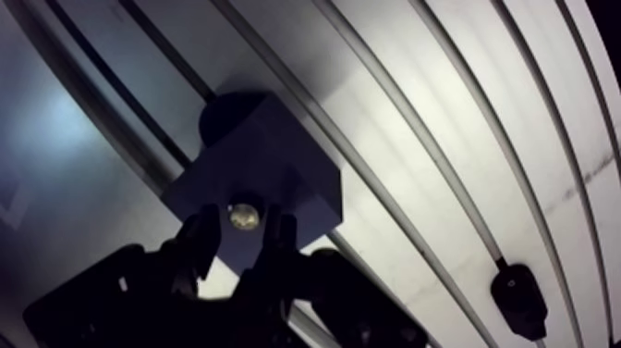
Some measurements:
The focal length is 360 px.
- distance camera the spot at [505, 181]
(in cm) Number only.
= 24.4
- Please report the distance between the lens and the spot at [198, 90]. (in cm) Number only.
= 23.4
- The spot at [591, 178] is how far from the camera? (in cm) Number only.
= 23.5
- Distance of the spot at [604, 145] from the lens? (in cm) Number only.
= 22.2
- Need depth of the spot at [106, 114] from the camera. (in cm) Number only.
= 24.3
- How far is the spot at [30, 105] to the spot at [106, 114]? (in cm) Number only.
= 8.0
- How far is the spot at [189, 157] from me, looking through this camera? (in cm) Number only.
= 25.3
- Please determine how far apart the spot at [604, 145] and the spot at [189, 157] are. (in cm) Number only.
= 34.3
